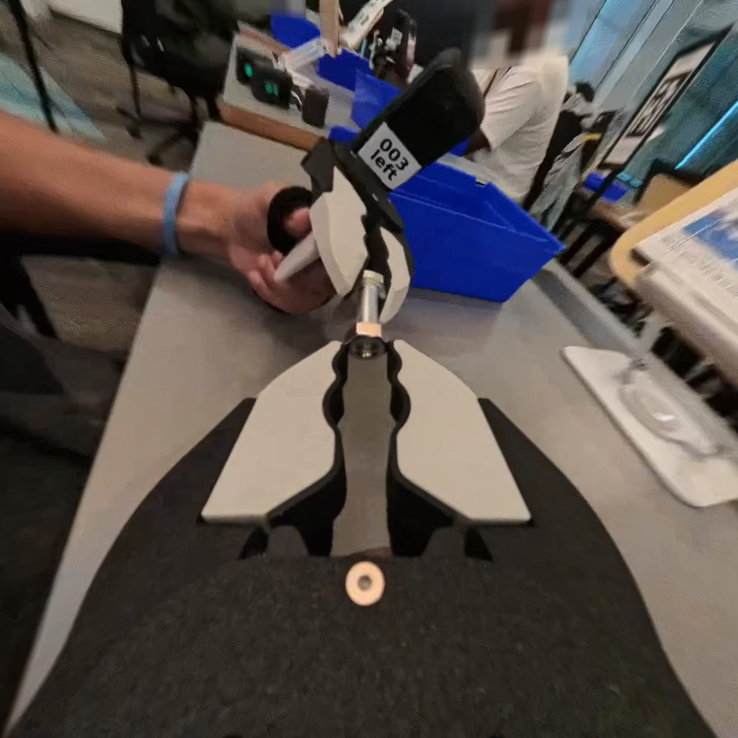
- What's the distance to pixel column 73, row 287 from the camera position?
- Roughly 1085 millimetres
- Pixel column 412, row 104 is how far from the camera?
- Roughly 194 millimetres
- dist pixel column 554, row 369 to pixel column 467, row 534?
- Roughly 404 millimetres
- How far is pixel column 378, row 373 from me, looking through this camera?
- Roughly 281 millimetres
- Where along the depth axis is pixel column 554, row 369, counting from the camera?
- Roughly 400 millimetres
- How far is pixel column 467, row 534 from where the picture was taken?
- Roughly 62 millimetres
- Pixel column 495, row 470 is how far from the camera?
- Roughly 72 millimetres
